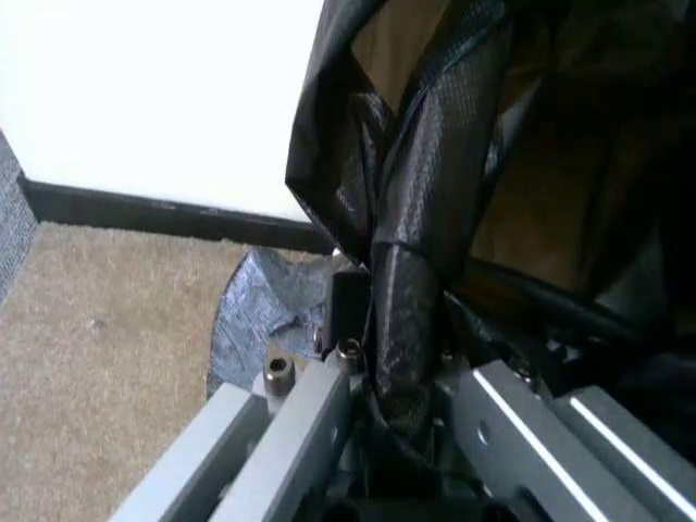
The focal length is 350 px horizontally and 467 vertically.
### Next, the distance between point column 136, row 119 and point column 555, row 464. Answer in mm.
507 mm

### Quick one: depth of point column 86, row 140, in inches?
17.9 in

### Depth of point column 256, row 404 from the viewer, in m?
0.081 m

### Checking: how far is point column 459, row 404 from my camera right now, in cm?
8.7 cm

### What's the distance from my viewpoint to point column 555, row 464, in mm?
62 mm

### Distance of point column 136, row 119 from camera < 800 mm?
Yes

